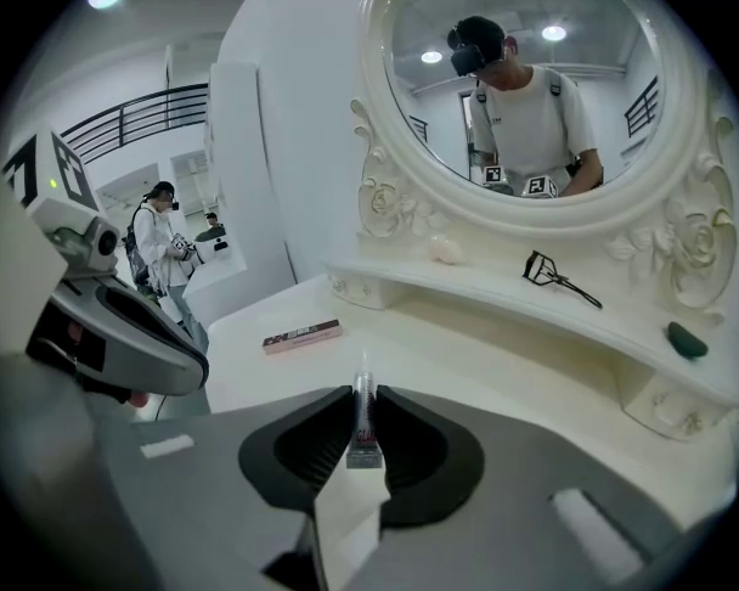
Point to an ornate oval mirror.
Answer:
(518,97)

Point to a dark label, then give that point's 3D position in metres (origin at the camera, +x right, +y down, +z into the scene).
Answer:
(365, 444), at (-0.002, 0.085, 0.088)

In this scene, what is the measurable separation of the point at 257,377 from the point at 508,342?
1.182 ft

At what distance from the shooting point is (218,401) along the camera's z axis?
18.5cm

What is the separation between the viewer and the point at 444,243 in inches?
9.80

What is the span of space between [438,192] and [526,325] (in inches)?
9.99

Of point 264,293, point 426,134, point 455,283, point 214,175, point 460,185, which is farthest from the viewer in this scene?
point 264,293

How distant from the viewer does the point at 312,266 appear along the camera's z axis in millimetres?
824

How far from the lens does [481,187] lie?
0.223 meters

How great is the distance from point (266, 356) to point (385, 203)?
34.4 cm

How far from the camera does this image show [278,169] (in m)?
0.714

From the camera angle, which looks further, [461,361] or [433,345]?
[433,345]

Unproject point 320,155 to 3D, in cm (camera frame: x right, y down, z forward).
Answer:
(-15.6, -44.5, 48.8)

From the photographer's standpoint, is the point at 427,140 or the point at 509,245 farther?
the point at 427,140

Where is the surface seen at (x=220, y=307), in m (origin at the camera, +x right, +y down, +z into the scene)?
(-0.780, 0.060, 0.806)

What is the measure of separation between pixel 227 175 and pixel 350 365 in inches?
40.79

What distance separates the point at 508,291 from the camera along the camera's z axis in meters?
0.174

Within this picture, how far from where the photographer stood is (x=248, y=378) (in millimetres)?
222

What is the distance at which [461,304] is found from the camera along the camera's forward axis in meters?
0.317
